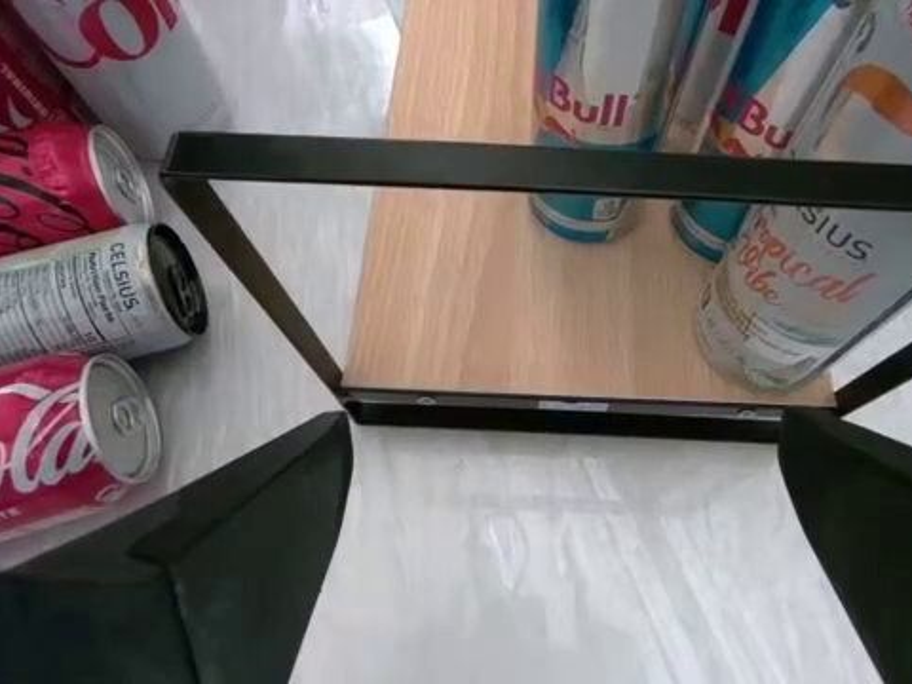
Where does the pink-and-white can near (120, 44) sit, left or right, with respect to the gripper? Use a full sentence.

The side of the gripper that the pink-and-white can near (120, 44) is on is the left.

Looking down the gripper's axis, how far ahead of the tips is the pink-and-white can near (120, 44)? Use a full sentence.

The forward distance from the fingertips along the gripper's pointing direction to the pink-and-white can near (120, 44) is 21.0 cm.

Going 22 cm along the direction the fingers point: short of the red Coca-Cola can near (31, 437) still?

no

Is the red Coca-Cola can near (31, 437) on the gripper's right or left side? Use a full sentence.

To grasp the red Coca-Cola can near (31, 437), the jaws have to slide left.

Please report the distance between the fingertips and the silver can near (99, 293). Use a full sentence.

The silver can near (99, 293) is located 23.4 cm from the end effector's fingertips.

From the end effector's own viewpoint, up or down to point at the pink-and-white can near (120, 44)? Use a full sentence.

To face the pink-and-white can near (120, 44) head-on, the arm should shift in its camera frame up.

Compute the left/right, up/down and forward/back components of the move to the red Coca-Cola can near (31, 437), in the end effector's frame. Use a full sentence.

It's 18.0 cm left, 5.1 cm down and 9.5 cm forward in the gripper's frame.

